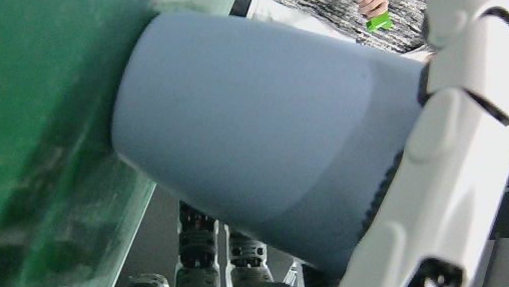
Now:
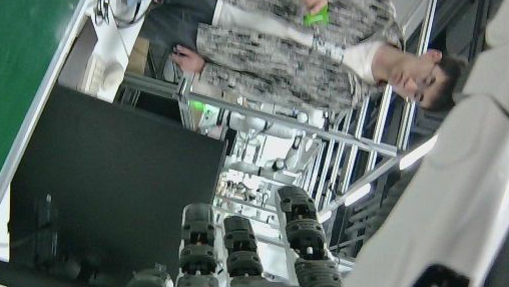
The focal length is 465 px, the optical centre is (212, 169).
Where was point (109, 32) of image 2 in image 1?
hidden
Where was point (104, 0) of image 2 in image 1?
hidden
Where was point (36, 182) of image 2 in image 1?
hidden
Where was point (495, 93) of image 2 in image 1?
moved
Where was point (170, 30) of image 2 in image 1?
hidden
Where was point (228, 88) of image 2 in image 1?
hidden
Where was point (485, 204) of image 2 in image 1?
moved
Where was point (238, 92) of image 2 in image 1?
hidden
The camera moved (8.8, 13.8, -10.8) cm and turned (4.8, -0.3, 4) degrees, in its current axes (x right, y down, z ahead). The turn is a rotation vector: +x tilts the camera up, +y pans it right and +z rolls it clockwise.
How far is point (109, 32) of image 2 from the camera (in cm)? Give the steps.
Match in image 1: hidden, so can't triangulate
Depth by eye ~ 114.6 cm
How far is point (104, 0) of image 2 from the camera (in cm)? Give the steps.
Match in image 1: hidden, so can't triangulate
Depth by eye ~ 104.7 cm
